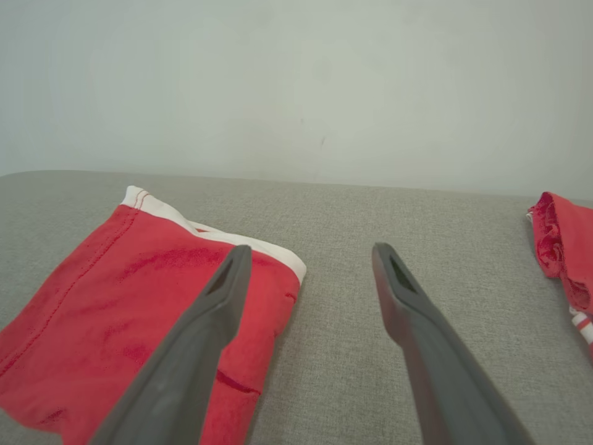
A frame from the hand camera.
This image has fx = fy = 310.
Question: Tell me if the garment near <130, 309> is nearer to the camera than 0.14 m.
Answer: No

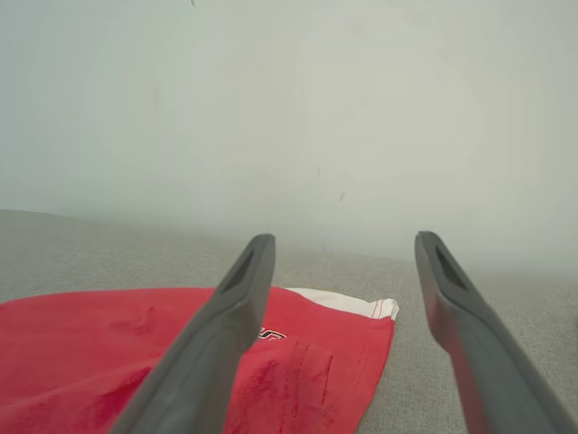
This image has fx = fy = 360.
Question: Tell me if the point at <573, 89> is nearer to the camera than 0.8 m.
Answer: Yes

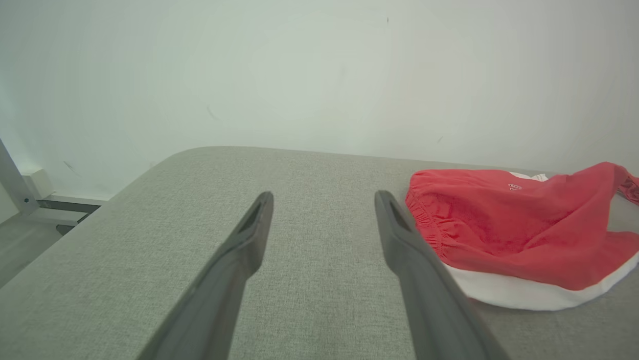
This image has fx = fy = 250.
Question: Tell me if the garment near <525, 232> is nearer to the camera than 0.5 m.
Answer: Yes

